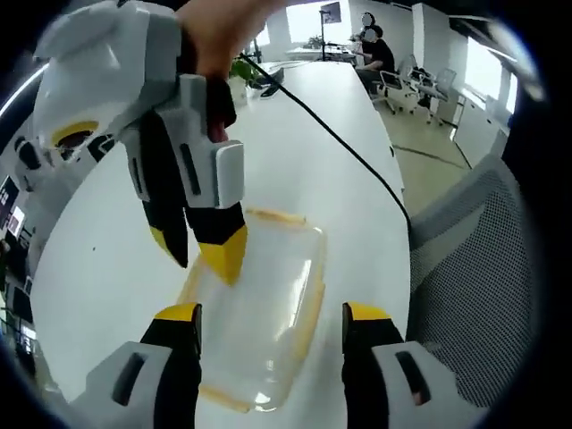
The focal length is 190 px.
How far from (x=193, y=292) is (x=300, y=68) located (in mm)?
1294

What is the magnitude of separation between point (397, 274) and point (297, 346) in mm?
147

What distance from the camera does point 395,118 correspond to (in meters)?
1.945

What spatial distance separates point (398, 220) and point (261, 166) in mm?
251

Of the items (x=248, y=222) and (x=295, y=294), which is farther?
(x=248, y=222)

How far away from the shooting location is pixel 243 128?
447 millimetres

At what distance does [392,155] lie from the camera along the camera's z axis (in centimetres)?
34.1

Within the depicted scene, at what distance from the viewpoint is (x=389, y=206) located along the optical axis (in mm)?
258

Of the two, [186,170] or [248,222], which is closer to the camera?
[186,170]

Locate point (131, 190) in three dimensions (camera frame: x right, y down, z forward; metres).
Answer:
(-0.376, -0.067, 0.368)

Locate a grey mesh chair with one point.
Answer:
[474,268]

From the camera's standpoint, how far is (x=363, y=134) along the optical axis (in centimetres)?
37.9

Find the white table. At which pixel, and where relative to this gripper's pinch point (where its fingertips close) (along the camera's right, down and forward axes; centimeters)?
[295, 134], offset (3.7, -23.5, 27.1)

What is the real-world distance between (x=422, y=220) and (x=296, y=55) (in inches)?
133.48

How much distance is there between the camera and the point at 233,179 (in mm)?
88

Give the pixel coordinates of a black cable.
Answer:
[341,142]

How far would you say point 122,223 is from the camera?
0.999ft

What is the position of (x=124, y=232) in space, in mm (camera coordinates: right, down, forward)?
(-317, 32, 289)

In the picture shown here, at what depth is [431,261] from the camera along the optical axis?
0.199 metres

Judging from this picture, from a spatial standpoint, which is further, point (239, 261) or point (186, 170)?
point (239, 261)

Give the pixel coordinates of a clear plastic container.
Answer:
(259, 299)
